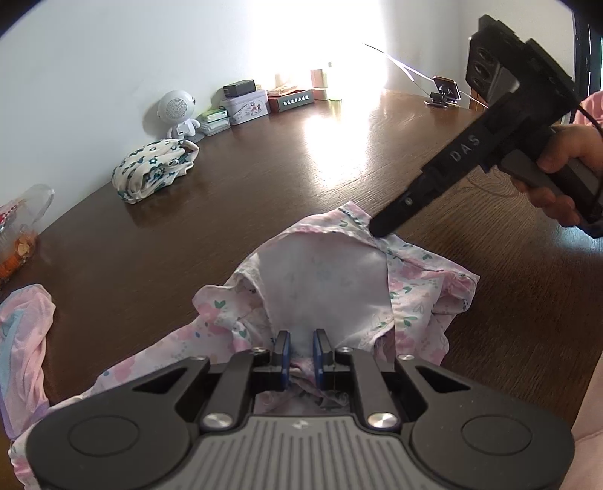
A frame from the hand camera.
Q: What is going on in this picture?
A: A black gripper faces a crumpled floral cloth on a table while a hand at the right holds another black gripper device touching the cloth.
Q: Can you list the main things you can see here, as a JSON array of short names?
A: ["pink and white floral cloth", "black gripper", "hand-held black gripper device", "hand", "brown table", "white fan-like object", "bundled white patterned cloth", "small boxes", "clear plastic container with orange contents", "white wall"]
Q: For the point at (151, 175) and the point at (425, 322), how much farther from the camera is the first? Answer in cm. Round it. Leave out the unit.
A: 22
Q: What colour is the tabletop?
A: Dark brown
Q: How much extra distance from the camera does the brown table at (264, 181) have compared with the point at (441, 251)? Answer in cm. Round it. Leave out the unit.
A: 13
